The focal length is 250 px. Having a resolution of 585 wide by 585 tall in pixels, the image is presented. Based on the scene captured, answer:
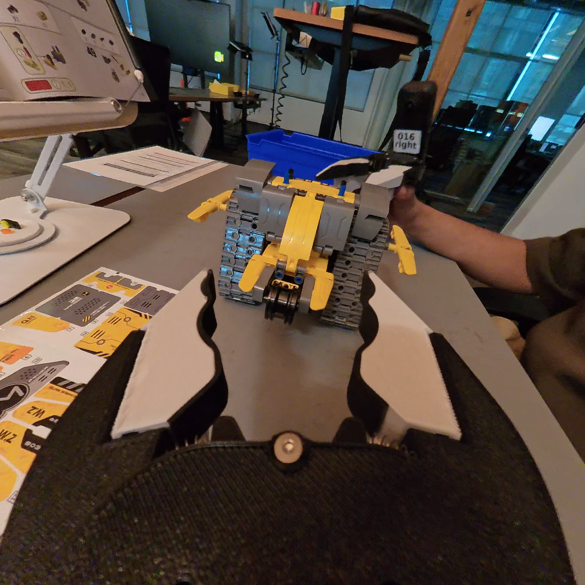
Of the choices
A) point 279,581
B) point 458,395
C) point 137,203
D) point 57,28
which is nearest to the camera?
point 279,581

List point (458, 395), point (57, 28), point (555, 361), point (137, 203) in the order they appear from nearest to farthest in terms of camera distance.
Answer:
1. point (458, 395)
2. point (57, 28)
3. point (555, 361)
4. point (137, 203)

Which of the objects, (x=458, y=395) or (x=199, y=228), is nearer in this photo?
(x=458, y=395)

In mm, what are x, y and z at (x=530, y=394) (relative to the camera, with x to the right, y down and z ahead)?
(227, 98, 235)

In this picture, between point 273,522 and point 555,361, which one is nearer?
point 273,522

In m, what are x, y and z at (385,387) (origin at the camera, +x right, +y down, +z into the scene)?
(0.026, 0.027, 0.069)

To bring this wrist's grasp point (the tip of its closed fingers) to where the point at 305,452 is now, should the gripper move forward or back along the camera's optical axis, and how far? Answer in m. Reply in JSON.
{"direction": "back", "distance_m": 0.101}

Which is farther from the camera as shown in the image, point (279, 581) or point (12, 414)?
point (12, 414)

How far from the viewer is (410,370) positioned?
0.074 meters

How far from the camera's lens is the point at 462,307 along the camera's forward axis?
329mm

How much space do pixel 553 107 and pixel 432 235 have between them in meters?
5.091

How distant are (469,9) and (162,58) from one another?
7.518ft

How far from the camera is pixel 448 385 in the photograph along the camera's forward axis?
70mm

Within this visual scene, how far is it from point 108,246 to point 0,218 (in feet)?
0.440

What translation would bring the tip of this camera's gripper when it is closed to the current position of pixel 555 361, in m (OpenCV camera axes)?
(0.273, 0.086, 0.102)

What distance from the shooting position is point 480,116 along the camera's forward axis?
3.999 metres

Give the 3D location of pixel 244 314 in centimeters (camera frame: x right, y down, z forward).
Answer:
(-5.0, 2.3, 25.6)

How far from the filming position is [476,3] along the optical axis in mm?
1831

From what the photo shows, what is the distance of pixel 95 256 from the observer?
287 mm

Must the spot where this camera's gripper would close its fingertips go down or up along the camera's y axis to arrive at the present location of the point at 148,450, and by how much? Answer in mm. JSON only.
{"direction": "down", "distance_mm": 50}

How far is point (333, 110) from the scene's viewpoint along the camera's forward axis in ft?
4.942

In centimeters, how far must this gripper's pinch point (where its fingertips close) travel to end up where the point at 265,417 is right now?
11.1

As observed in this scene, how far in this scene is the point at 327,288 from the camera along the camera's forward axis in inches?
7.44

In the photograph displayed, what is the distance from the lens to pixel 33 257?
26.3 centimetres

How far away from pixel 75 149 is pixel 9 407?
353.9 cm

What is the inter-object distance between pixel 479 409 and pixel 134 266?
327 mm

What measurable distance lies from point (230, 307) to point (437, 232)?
1.224ft
